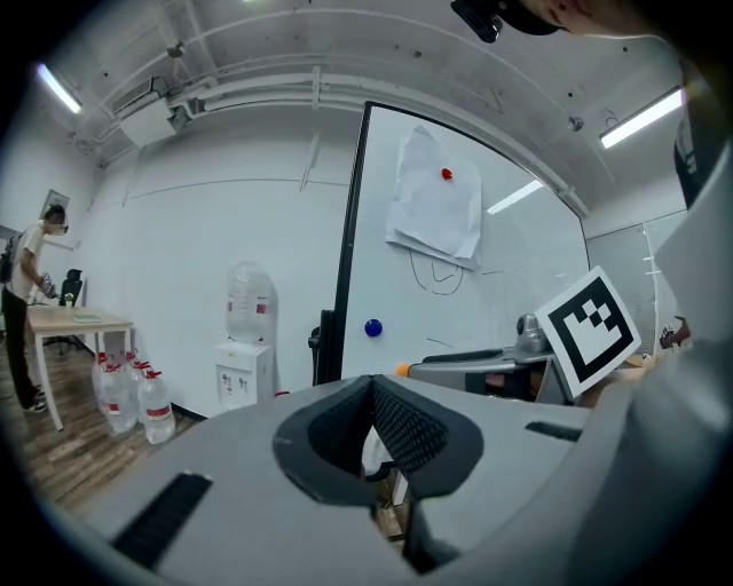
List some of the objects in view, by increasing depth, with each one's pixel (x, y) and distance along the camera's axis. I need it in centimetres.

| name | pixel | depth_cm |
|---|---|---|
| blue magnet | [373, 329] | 27.8 |
| whiteboard | [394, 305] | 29.9 |
| white paper sheet | [435, 207] | 32.9 |
| white water dispenser | [244, 371] | 80.1 |
| clear plastic water jug | [250, 302] | 91.2 |

